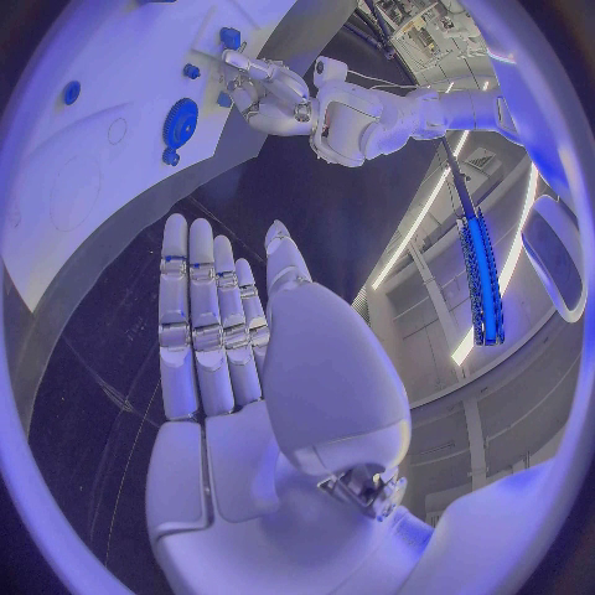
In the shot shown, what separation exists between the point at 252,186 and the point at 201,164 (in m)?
0.70

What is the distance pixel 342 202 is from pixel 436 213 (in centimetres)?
257.3

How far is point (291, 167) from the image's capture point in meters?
0.91

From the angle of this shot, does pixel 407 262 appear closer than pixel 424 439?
No

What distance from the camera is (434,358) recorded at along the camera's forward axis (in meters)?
1.80

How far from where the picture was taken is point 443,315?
5.465 ft

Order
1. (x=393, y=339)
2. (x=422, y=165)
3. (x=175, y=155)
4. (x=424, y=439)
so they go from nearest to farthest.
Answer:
(x=175, y=155)
(x=422, y=165)
(x=424, y=439)
(x=393, y=339)

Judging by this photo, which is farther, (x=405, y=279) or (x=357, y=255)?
(x=405, y=279)

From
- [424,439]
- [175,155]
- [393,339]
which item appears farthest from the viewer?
[393,339]

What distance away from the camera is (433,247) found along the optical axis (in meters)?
2.27

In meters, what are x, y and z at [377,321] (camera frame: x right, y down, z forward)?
(1.167, 0.273, 2.110)

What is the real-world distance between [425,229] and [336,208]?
249.4cm

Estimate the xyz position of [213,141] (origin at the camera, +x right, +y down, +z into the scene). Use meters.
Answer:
(-0.170, -0.270, 0.282)

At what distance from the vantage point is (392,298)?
8.357 feet

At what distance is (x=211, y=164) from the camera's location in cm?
34.5

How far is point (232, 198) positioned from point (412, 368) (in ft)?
8.94

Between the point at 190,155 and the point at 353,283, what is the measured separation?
136.2 centimetres

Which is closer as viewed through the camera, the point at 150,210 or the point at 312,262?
the point at 150,210

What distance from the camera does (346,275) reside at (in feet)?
4.39

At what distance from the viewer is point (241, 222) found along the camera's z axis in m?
1.00

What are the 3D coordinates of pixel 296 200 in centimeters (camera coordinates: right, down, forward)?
(3.2, -50.3, 102.3)

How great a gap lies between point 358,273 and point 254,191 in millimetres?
964

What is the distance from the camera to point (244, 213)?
98.8cm
